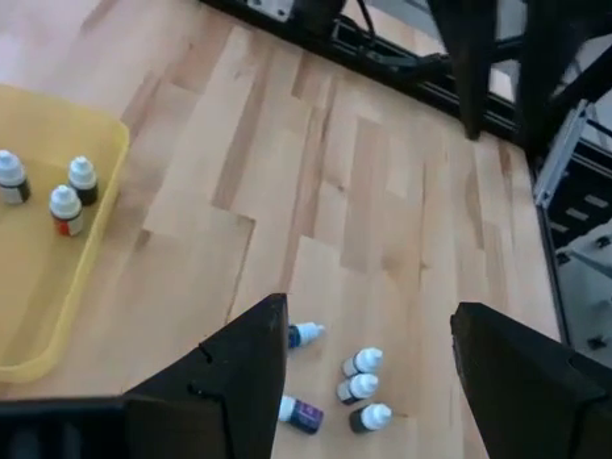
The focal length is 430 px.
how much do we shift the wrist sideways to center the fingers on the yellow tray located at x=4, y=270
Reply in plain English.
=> Something like 24.1 centimeters left.
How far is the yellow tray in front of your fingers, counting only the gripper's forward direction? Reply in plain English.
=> About 17.0 centimeters along the axis.
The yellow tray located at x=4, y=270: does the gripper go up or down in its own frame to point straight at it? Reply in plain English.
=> You'd move down.
